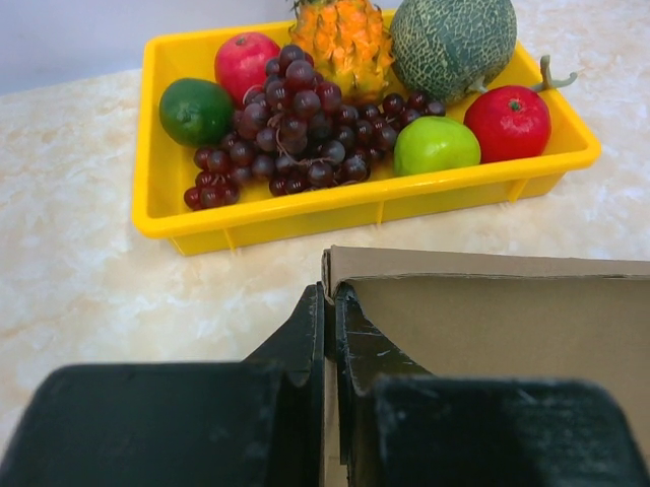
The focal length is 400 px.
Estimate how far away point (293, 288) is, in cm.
32.1
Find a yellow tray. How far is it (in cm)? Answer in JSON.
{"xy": [260, 218], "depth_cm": 28.9}
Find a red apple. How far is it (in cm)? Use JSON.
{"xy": [242, 58], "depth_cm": 37.1}
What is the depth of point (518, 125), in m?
0.326
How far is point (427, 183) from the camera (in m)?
0.297
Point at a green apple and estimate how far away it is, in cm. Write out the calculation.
Location: (432, 144)
Endpoints: (394, 149), (475, 137)
Size in pixels = √((475 - 394)² + (149 - 137)²) = 82 px
True size ≈ 6.7 cm
Distance = focal length × true size / size in pixels = 400 × 6.7 / 82 = 32.7 cm
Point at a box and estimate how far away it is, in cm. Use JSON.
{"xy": [465, 314], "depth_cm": 17.1}
